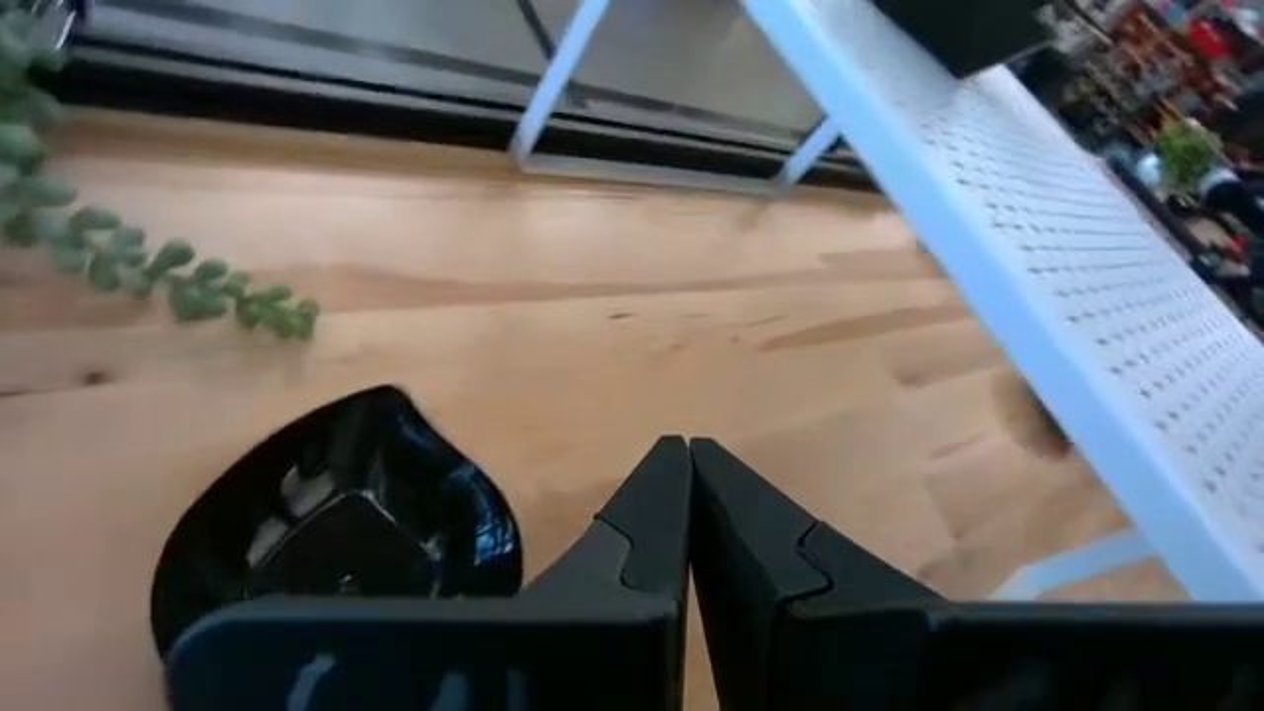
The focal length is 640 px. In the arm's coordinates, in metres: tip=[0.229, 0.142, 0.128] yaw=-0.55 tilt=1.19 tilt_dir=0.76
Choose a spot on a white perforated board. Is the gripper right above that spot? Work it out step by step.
White perforated board: at (1138, 358)
Spot straight below the gripper: (444, 676)
Error right in the picture ≈ 0.127 m
Error up in the picture ≈ 0.059 m
Picture right, in the arm's axes = (cos(yaw), sin(yaw)) = (cos(-0.55), sin(-0.55)) = (0.853, -0.523)
Picture up, in the arm's axes = (-sin(yaw), cos(yaw)) = (0.523, 0.853)
Move = error right × picture right + error up × picture up = 0.127 × (0.853, -0.523) + 0.059 × (0.523, 0.853) = (0.139, -0.016) m
Target = tip + move = (0.229, 0.142) + (0.139, -0.016) = (0.368, 0.126) m
Distance to move = √(0.139² + (-0.016)²) = 0.140 m
Lined up (within 0.02 m)? 0.140 ≥ 0.02, so no
